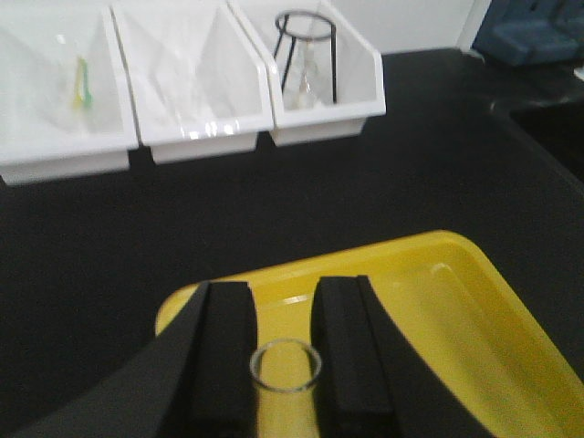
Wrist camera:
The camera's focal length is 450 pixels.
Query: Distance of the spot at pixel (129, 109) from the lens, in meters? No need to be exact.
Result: Looks like 0.49 m.
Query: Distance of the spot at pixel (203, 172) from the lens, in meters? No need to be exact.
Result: Looks like 0.56 m.
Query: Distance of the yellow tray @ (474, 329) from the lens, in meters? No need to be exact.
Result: Looks like 0.45 m.
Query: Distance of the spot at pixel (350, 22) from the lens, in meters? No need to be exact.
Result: Looks like 0.76 m.
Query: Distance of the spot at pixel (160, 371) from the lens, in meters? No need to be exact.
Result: Looks like 0.08 m.
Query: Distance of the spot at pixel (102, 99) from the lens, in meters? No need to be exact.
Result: Looks like 0.56 m.
